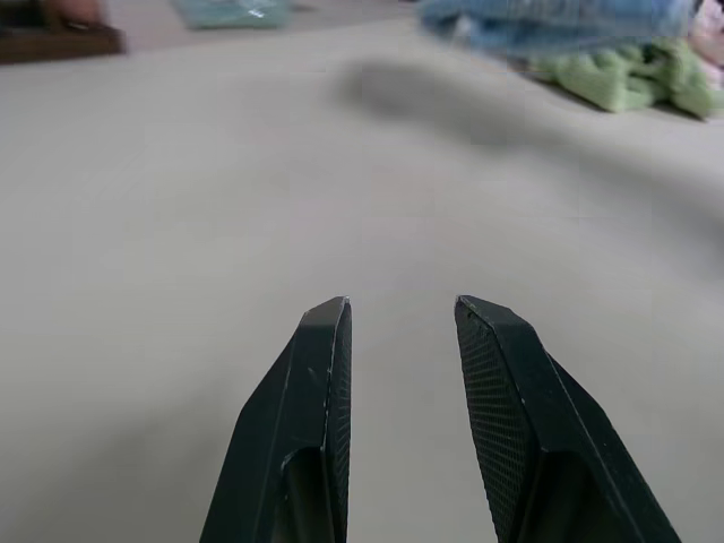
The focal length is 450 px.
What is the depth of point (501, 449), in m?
0.071
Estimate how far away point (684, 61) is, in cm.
43.9
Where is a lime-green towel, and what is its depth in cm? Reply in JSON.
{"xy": [627, 78], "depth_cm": 45.9}
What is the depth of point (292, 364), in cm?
7.2
